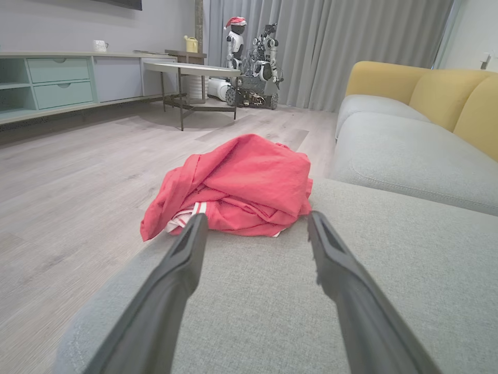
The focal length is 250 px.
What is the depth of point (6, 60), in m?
1.403
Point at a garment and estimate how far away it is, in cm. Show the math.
Position in the image: (240, 184)
Endpoints: (224, 143), (227, 233)
Apparent size = √((227 - 224)² + (233 - 143)²) = 90 px
True size ≈ 12.2 cm
Distance = focal length × true size / apparent size = 250 × 12.2 / 90 = 33.9 cm
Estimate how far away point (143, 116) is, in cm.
232.2
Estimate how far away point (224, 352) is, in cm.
20.7
